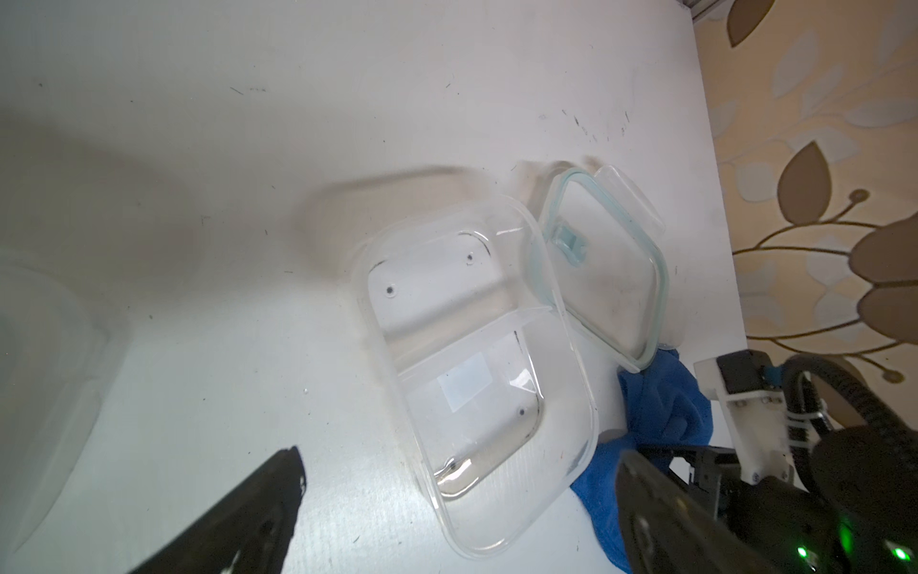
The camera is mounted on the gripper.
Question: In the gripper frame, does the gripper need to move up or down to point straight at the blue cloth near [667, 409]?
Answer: down

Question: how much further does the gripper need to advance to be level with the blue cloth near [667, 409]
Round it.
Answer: roughly 0.19 m

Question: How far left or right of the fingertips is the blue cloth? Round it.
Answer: right 0.22 m

